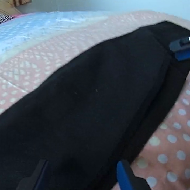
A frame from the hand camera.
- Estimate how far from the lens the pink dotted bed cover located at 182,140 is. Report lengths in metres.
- roughly 0.149 metres
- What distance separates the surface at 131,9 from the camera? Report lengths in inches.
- roughly 60.3 inches
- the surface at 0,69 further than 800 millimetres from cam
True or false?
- false
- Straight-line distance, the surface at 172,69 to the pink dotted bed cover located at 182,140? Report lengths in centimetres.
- roughly 13.2 centimetres
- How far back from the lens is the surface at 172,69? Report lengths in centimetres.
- roughly 24.2 centimetres
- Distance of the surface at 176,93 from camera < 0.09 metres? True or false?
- false
